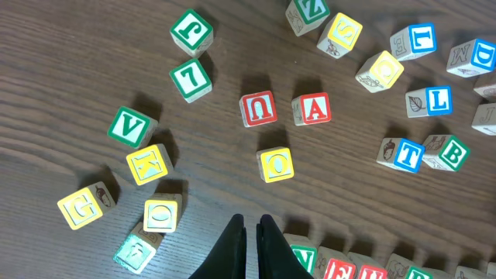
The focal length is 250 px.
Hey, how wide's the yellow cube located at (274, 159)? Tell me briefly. About 0.033 m.
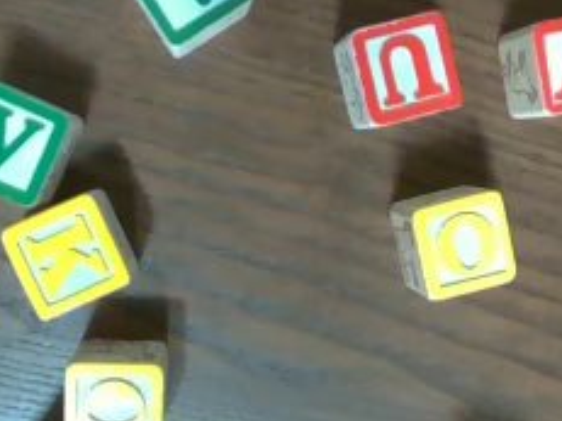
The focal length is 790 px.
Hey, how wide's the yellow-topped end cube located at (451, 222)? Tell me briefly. About 0.036 m.
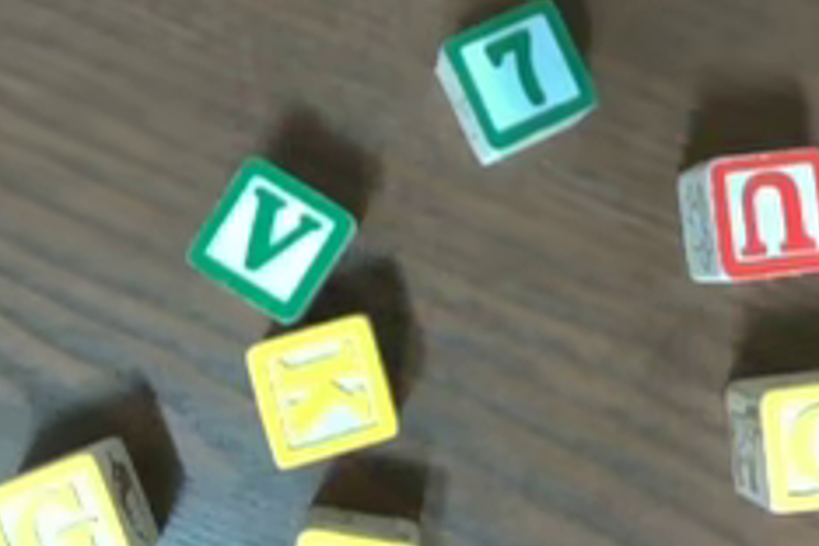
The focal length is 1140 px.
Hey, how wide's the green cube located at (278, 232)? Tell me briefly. About 0.030 m.
